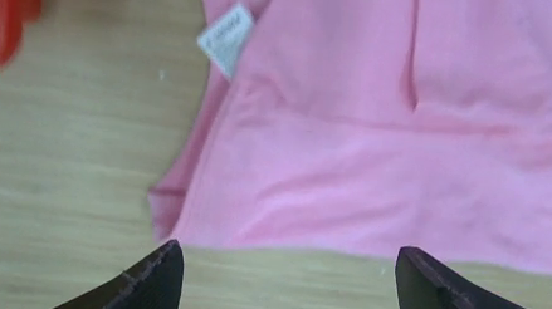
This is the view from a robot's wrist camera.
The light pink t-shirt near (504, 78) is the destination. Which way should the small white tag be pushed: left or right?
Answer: right
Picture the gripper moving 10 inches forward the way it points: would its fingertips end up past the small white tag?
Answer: yes
